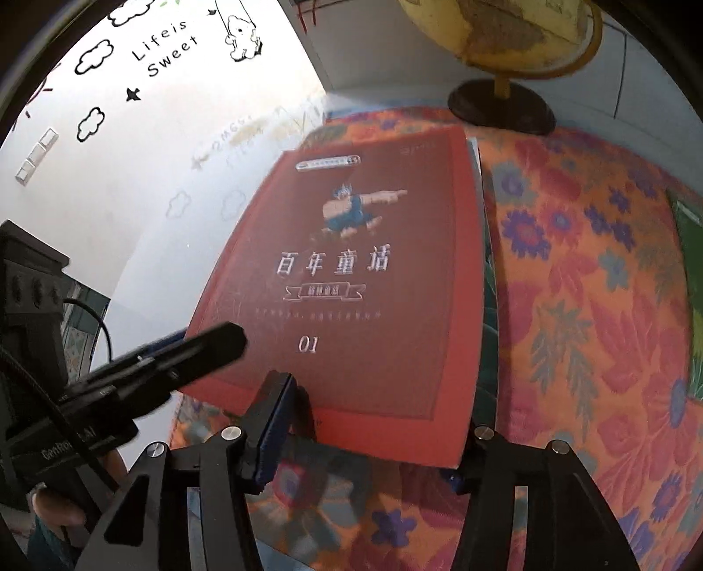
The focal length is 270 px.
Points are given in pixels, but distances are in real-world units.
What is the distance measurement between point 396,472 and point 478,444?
0.081 meters

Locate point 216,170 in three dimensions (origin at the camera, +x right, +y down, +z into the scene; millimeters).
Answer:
(-224, -228, 356)

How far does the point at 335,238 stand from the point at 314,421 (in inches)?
3.82

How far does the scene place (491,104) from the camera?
0.209 metres

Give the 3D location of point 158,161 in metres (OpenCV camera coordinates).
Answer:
(-0.964, -0.734, 0.919)

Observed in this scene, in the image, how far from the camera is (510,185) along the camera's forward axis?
17.1cm

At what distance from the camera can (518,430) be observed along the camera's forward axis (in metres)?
0.117

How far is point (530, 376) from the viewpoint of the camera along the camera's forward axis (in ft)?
0.412

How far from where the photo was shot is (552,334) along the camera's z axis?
12.9 centimetres

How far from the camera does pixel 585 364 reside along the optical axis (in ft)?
0.378

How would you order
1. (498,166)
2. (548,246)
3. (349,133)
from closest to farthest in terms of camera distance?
(548,246) < (498,166) < (349,133)

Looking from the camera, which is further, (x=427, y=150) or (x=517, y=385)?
(x=427, y=150)

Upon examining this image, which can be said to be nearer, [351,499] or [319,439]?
[319,439]

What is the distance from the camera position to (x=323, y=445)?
147 mm

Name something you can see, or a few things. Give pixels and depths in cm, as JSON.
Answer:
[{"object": "red book", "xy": [352, 272], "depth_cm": 13.3}]

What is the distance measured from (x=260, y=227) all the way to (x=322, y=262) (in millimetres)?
68

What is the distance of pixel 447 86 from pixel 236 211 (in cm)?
33.8

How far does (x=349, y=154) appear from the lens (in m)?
0.189
